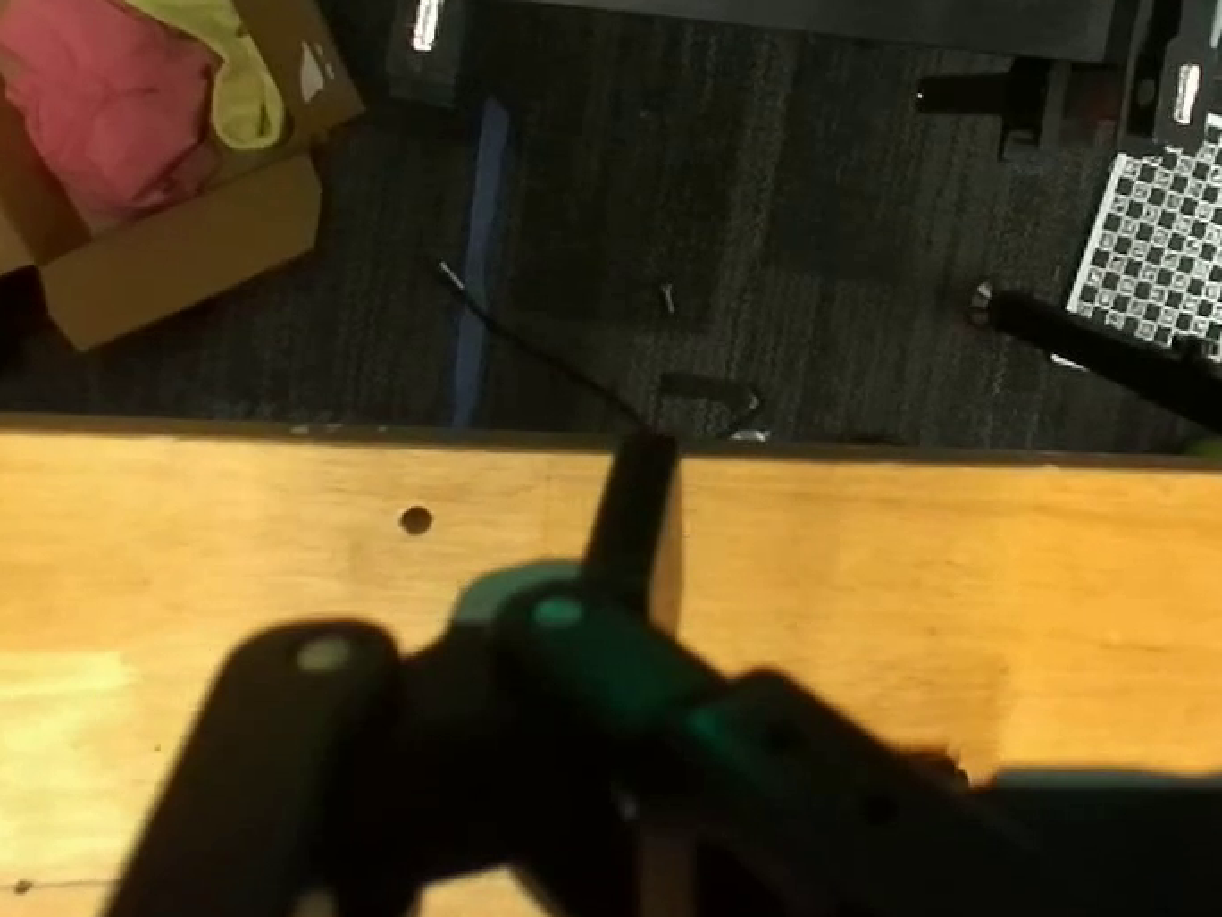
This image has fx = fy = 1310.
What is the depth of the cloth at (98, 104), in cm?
115.8
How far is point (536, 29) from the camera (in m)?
1.298
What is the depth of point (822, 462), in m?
0.445
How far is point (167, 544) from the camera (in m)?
0.393
